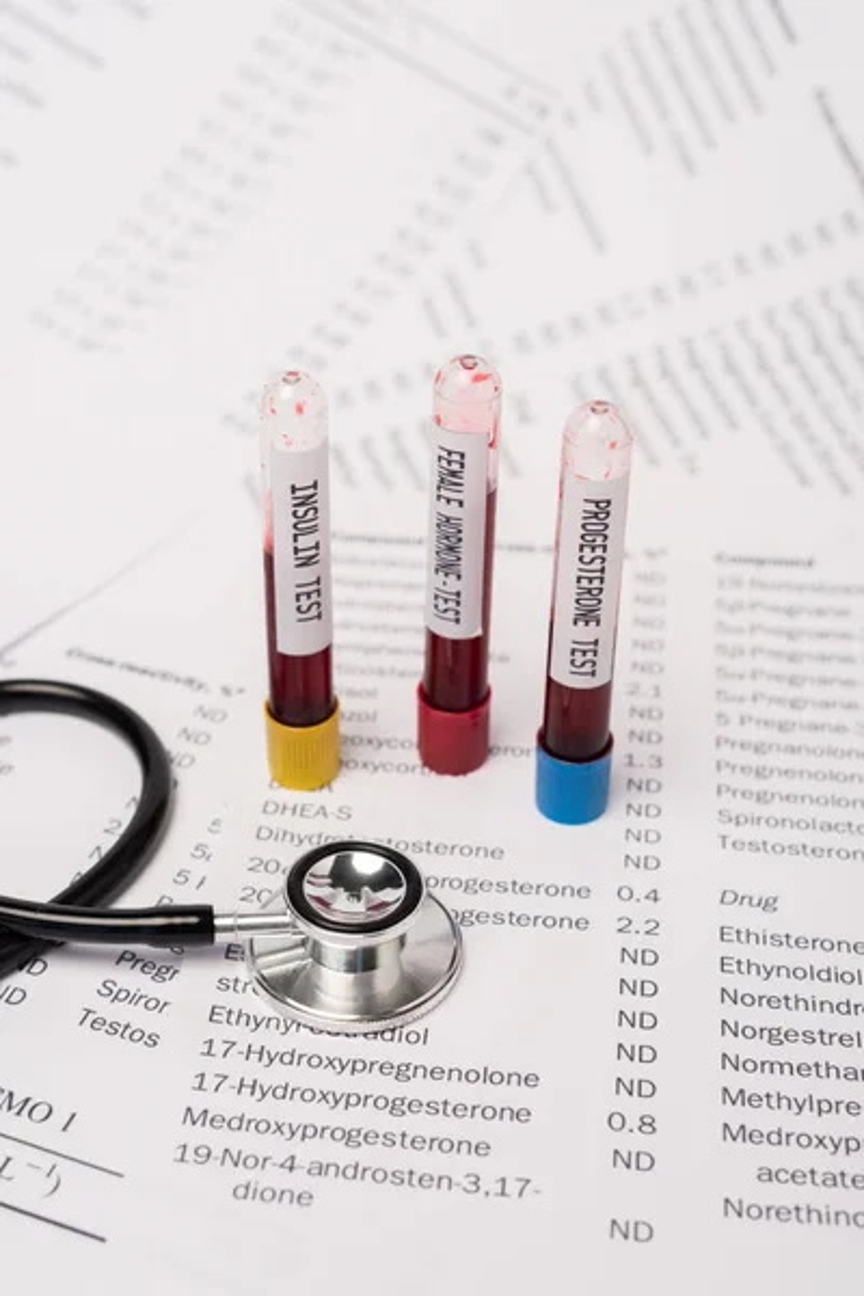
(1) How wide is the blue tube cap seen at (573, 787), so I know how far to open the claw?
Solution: ~0.015 metres
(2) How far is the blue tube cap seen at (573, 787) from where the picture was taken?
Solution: ~0.511 metres
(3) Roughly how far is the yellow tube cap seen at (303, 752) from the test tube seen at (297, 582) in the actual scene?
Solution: ~0.041 metres
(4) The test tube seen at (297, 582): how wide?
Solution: ~0.013 metres
